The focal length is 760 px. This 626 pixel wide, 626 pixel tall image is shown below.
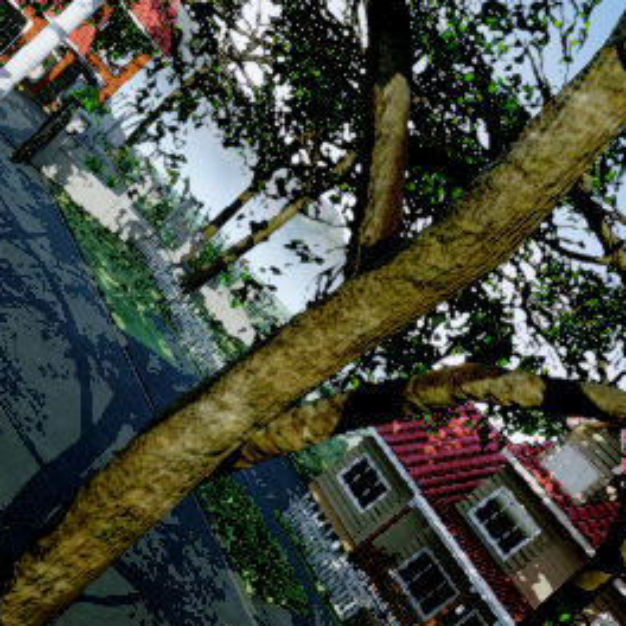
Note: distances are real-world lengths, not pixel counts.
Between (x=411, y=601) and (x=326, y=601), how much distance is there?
4032mm

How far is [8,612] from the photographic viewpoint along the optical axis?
531cm

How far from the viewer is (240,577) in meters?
15.7

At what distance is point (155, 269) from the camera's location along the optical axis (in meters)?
31.2

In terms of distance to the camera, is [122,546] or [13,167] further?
[13,167]

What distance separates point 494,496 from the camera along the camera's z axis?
73.2ft

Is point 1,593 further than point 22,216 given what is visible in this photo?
No

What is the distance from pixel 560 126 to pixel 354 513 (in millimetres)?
22098

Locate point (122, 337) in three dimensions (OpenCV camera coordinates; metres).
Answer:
(-5.27, 0.88, 22.04)

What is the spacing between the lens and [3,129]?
29.6 metres

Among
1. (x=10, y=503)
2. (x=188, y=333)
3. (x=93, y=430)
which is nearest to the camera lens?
(x=10, y=503)

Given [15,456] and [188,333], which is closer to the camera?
[15,456]

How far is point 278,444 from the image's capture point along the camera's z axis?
17.6 feet

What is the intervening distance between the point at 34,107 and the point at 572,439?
29.8m

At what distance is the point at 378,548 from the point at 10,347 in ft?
40.1

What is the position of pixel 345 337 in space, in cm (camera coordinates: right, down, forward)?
(22, 19, 501)

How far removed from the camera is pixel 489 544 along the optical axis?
21.5m

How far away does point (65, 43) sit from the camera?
39.3 meters

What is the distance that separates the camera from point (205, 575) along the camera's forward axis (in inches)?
561

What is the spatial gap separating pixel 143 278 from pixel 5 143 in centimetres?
610

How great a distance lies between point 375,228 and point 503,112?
28302mm

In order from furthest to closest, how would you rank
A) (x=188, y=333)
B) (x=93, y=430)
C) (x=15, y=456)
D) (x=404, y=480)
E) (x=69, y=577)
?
(x=188, y=333)
(x=404, y=480)
(x=93, y=430)
(x=15, y=456)
(x=69, y=577)

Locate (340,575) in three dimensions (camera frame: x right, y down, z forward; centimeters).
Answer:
(73, 702, 1931)
